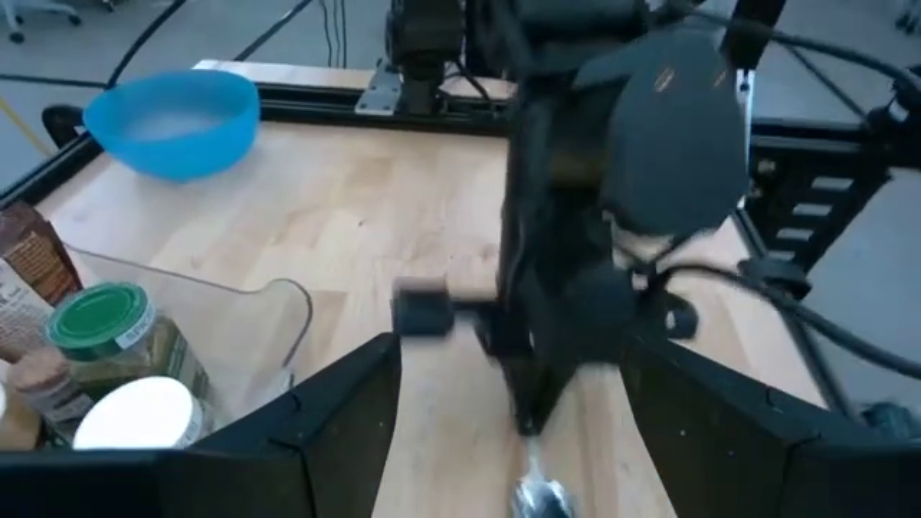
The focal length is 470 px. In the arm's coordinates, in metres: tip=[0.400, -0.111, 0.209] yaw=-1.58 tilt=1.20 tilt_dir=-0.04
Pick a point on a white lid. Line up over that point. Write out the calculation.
White lid: pixel (146, 417)
Going straight down, the gripper lands: below the image
Error right in the image ≈ -0.138 m
Error up in the image ≈ 0.035 m
Image right, in the arm's axes = (cos(yaw), sin(yaw)) = (cos(-1.58), sin(-1.58)) = (-0.009, -1.000)
Image up, in the arm's axes = (-sin(yaw), cos(yaw)) = (1.000, -0.009)
Move = error right × image right + error up × image up = -0.138 × (-0.009, -1.000) + 0.035 × (1.000, -0.009) = (0.036, 0.138) m
Goal = tip + move = (0.400, -0.111) + (0.036, 0.138) = (0.436, 0.027) m
Distance to move = √(0.036² + 0.138²) = 0.143 m
Lined up to begin with (within 0.02 m)? 0.143 ≥ 0.02, so no
